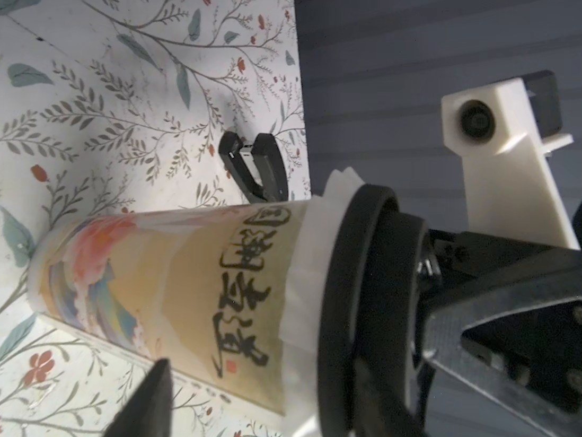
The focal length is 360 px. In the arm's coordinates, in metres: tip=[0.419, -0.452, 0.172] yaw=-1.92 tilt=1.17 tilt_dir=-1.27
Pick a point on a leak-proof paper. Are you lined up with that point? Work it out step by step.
Leak-proof paper: pixel (305, 296)
Going straight down, the gripper lands at: (257, 375)
Gap right in the image: about 0.005 m
Gap up in the image: about 0.020 m
Image right, in the arm's axes = (cos(yaw), sin(yaw)) = (cos(-1.92), sin(-1.92)) = (-0.342, -0.940)
Image up, in the arm's axes = (-sin(yaw), cos(yaw)) = (0.940, -0.342)
Move = gap right * image right + gap up * image up = 0.005 * (-0.342, -0.940) + 0.020 * (0.940, -0.342) = (0.017, -0.012) m
Target = tip + move = (0.419, -0.452) + (0.017, -0.012) = (0.436, -0.464) m
Distance to move = sqrt(0.017^2 + (-0.012)^2) = 0.021 m
Lined up (within 0.02 m)? 0.021 >= 0.02, so no
